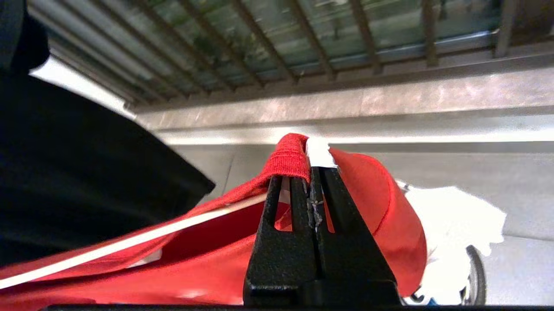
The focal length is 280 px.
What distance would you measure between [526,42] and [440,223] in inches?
15.28

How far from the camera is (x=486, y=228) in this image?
42.6 cm

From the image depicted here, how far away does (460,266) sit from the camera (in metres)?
0.42

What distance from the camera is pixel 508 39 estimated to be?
52.8 centimetres

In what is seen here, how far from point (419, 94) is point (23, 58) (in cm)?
72.7

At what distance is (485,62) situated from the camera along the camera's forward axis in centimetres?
57.5

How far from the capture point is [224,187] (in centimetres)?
129.1

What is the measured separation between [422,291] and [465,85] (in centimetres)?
42.9

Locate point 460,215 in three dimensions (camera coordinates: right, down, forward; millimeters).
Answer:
(295, 95, 449)

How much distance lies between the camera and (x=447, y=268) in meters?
0.43

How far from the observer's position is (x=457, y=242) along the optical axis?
1.377 ft

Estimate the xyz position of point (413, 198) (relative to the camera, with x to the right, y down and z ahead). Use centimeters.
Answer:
(24.4, 7.6, 50.4)

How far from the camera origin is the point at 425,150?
0.86 meters

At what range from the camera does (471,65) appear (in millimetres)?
591

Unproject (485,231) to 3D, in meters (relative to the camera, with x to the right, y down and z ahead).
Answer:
(0.317, 0.115, 0.423)
